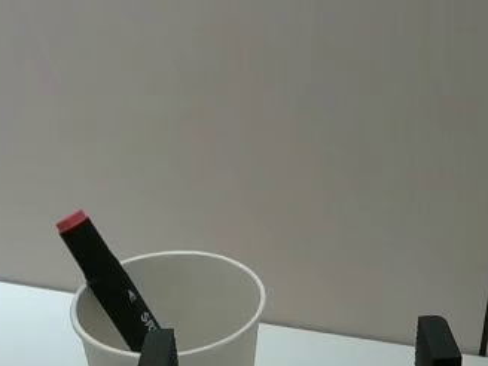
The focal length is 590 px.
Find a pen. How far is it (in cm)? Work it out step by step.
Location: (116, 293)
Edge pixels: (93, 290), (124, 270)
Apparent size = √((124 − 93)² + (290 − 270)²) = 37 px
Real size ≈ 1.7 cm
Distance = focal length × real size ÷ apparent size = 590 × 1.7 ÷ 37 = 27.1 cm
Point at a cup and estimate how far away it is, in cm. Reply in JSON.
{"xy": [206, 296], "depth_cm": 31.3}
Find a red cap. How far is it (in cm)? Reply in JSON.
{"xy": [73, 219], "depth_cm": 27.9}
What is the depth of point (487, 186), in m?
0.371
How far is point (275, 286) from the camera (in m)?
0.440
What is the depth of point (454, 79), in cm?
35.2
